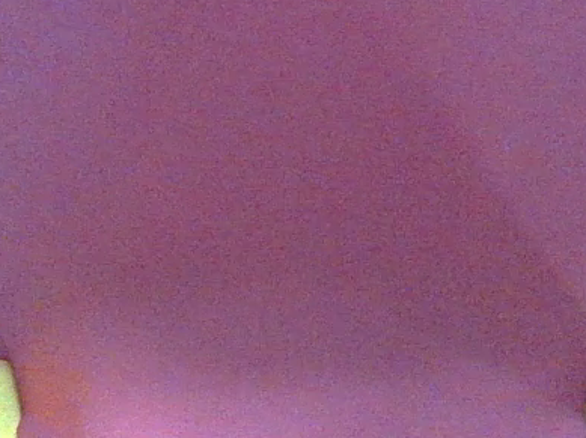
Input: In terms of depth, which comes first from the camera: pixel (x=392, y=158) or pixel (x=490, y=419)? Tell me briefly.
Output: Between pixel (x=392, y=158) and pixel (x=490, y=419), the one that comes first in depth is pixel (x=392, y=158).
Input: What's the spatial distance between pixel (x=339, y=339) and pixel (x=374, y=170)? [millimeters] Tell me briefly.
Output: Pixel (x=374, y=170) lies at a distance from pixel (x=339, y=339) of about 28 mm.
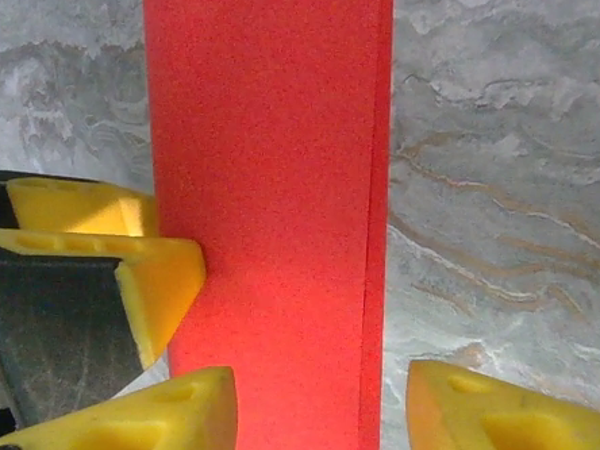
Input: In terms of depth, which comes first from the camera: pixel (x=123, y=127) or pixel (x=475, y=341)? Tell me briefly.
Output: Between pixel (x=123, y=127) and pixel (x=475, y=341), the one that comes first in depth is pixel (x=475, y=341).
Input: What's the spatial distance between pixel (x=445, y=342) and pixel (x=525, y=276)? [millimeters] Tell me briefly.
Output: Pixel (x=525, y=276) lies at a distance from pixel (x=445, y=342) of about 29 mm.
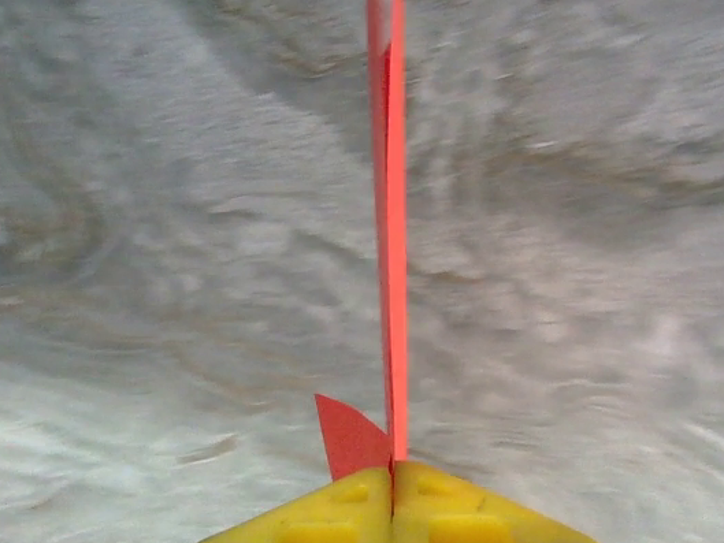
Input: What's the spatial distance between pixel (x=466, y=494) and pixel (x=207, y=318)? [millimeters] Tell me briefly.
Output: Pixel (x=207, y=318) lies at a distance from pixel (x=466, y=494) of about 177 mm.
